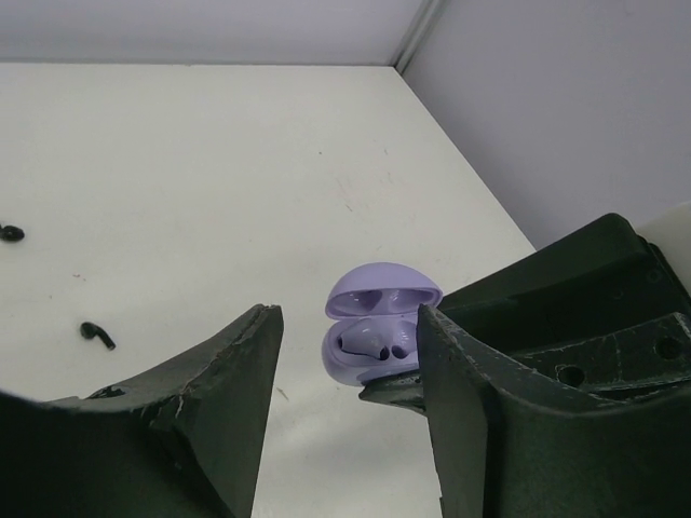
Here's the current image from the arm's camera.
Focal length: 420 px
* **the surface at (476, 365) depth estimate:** 91 millimetres
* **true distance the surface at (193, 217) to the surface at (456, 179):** 429 millimetres
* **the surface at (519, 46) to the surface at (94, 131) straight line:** 622 millimetres
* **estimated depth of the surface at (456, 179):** 697 millimetres
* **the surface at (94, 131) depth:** 470 millimetres
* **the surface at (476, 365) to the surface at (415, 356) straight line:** 75 millimetres
